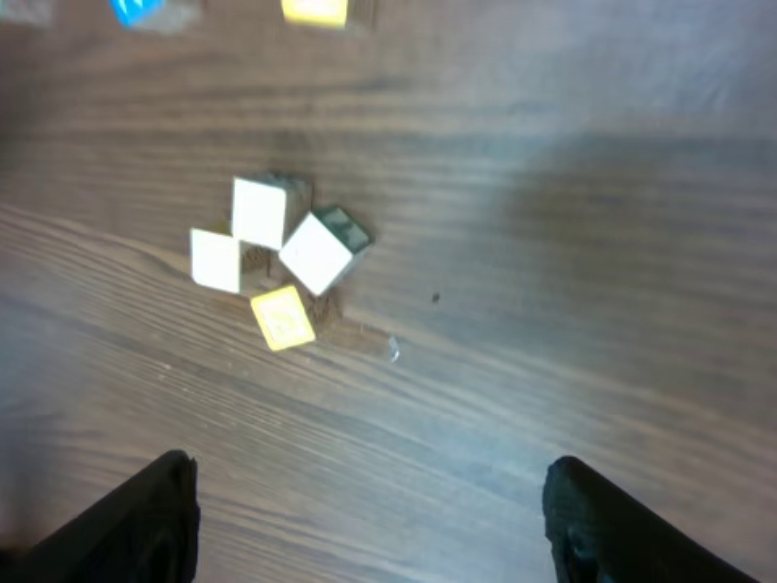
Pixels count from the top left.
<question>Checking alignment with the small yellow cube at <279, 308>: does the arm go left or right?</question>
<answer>left</answer>
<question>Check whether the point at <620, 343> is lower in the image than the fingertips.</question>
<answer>no</answer>
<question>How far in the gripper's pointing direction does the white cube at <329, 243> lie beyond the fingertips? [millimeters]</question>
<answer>165</answer>
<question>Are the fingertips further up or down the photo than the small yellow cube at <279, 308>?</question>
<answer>down</answer>
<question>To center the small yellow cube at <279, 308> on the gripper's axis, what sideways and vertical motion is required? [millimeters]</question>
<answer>left: 56, then down: 51</answer>
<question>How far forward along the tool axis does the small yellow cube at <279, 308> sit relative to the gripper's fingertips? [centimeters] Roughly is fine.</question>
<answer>17</answer>
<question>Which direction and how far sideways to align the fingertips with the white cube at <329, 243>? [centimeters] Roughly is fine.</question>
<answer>left: 3</answer>
